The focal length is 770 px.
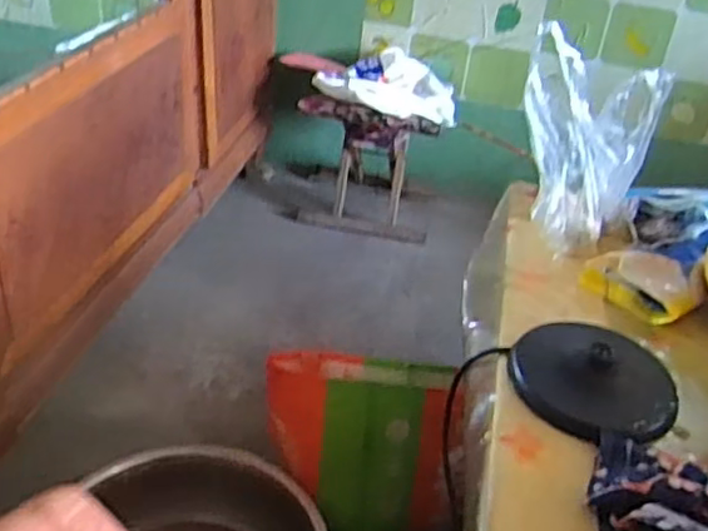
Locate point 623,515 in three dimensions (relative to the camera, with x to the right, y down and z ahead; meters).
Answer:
(0.195, 0.180, 0.557)

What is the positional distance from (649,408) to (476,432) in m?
0.155

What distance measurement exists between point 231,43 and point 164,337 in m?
0.605

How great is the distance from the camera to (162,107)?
1337mm

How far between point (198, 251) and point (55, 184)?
65.6cm

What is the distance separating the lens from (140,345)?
57.77 inches

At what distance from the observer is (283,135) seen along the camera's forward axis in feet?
6.741

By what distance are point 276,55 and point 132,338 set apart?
2.535 feet

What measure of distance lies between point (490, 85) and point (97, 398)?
1131 millimetres

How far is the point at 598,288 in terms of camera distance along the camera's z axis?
2.763 feet

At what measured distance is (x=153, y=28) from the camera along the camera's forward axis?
124.1cm

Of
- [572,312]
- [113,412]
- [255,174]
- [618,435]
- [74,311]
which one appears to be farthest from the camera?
[255,174]

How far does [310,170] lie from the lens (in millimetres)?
2071

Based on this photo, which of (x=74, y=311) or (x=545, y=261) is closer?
(x=545, y=261)

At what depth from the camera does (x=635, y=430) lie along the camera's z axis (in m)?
0.649

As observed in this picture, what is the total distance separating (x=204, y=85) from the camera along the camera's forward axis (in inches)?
58.71

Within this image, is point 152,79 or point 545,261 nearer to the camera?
point 545,261

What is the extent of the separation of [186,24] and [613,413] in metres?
1.026

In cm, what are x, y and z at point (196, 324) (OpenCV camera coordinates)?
(-30.8, 11.5, 152.8)

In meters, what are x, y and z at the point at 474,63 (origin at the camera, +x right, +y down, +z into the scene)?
(0.293, -0.492, 1.825)

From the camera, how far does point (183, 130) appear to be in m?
1.450

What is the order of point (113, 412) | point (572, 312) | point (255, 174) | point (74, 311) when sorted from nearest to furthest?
point (572, 312) < point (74, 311) < point (113, 412) < point (255, 174)

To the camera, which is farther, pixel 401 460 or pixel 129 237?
pixel 129 237
